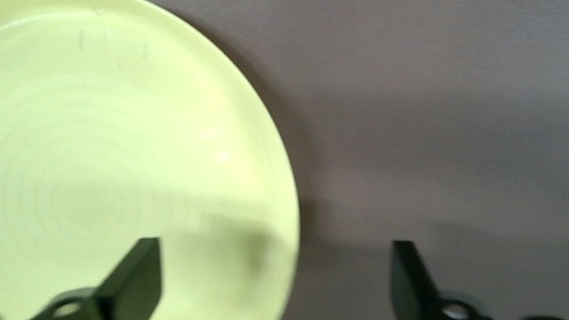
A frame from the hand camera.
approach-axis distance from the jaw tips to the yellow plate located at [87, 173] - 1 inch
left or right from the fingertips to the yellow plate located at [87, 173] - Left
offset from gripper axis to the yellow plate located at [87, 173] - 8.3 cm left, then 2.3 cm up
